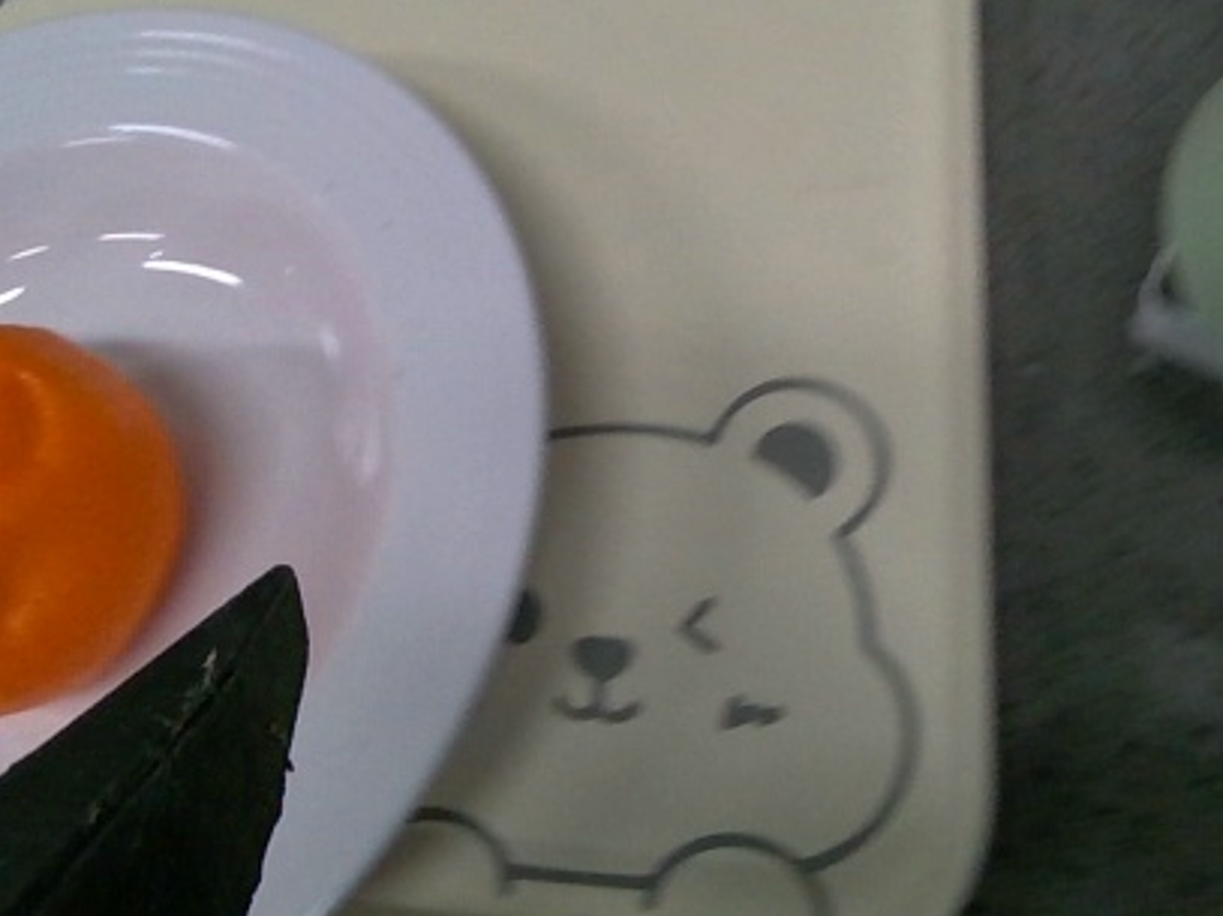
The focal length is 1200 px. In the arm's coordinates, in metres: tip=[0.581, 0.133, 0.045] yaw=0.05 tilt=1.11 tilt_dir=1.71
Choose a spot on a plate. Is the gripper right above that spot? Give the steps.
Plate: pixel (416, 304)
Going straight down, the gripper lands at: (837, 853)
Error right in the picture ≈ -0.074 m
Error up in the picture ≈ 0.096 m
Picture right, in the arm's axes = (cos(yaw), sin(yaw)) = (cos(0.05), sin(0.05)) = (0.999, 0.050)
Picture up, in the arm's axes = (-sin(yaw), cos(yaw)) = (-0.050, 0.999)
Move = error right × picture right + error up × picture up = -0.074 × (0.999, 0.050) + 0.096 × (-0.050, 0.999) = (-0.079, 0.092) m
Goal = tip + move = (0.581, 0.133) + (-0.079, 0.092) = (0.502, 0.225) m
Distance to move = √((-0.079)² + 0.092²) = 0.121 m
Lined up (within 0.02 m)? 0.121 ≥ 0.02, so no
